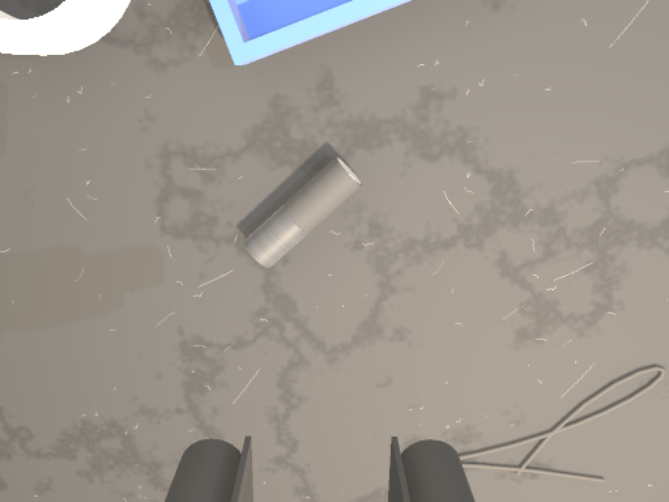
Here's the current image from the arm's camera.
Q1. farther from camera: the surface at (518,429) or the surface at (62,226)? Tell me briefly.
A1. The surface at (518,429) is farther.

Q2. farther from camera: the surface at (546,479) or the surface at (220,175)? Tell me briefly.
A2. The surface at (546,479) is farther.

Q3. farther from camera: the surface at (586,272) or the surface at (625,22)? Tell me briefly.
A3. The surface at (586,272) is farther.

